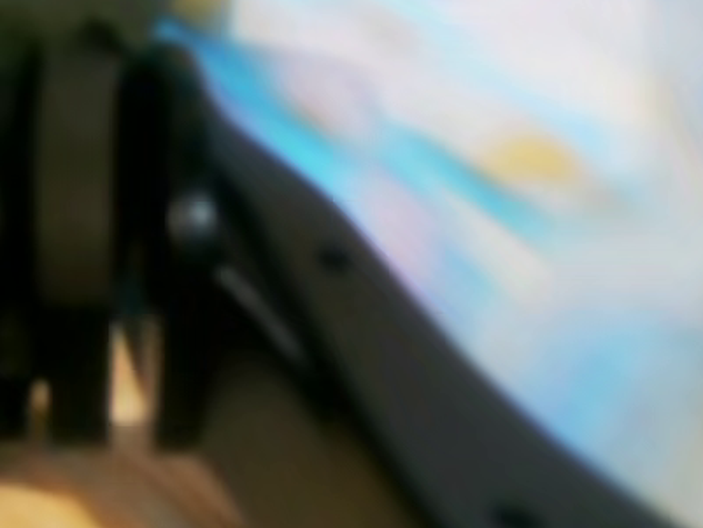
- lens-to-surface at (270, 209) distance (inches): 3
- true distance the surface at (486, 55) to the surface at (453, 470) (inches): 2
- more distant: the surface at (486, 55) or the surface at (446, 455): surface at (486, 55)
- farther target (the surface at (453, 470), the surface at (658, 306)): surface at (658, 306)
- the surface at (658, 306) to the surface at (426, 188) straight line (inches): 1
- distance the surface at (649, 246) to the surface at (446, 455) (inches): 2
